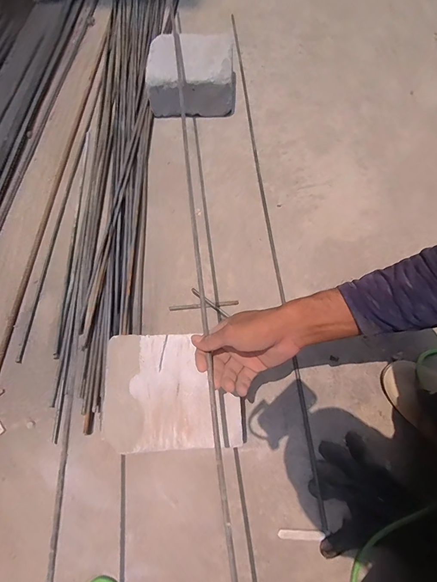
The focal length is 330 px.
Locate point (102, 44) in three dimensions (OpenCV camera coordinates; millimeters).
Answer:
(-345, -735, 980)

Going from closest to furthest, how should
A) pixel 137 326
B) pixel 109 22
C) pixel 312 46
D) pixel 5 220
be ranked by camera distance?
pixel 137 326 → pixel 5 220 → pixel 312 46 → pixel 109 22

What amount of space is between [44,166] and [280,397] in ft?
2.439

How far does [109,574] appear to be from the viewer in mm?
484

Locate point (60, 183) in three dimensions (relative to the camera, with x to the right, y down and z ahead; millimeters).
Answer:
(-368, -251, 767)

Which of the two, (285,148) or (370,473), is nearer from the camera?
(370,473)

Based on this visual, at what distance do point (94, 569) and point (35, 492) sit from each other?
0.145 m

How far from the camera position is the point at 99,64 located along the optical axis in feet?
3.070

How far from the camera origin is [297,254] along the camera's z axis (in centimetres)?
66.1

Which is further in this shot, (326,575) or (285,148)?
(285,148)

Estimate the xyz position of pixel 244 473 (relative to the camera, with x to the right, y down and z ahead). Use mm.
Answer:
(41, 291, 524)

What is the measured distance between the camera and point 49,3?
3.516ft

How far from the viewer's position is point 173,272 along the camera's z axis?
66.0 cm

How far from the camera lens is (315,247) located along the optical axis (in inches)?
26.29

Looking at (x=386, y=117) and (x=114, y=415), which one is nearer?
(x=114, y=415)

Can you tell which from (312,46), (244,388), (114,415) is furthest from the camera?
(312,46)

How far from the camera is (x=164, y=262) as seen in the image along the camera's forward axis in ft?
2.197

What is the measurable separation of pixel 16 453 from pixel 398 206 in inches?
33.97

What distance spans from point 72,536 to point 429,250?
0.609 metres

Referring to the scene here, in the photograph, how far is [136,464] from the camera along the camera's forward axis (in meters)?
0.518

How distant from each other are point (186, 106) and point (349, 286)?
673 mm

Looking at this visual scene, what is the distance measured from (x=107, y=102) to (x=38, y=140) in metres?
0.203

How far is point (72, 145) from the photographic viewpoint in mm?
818
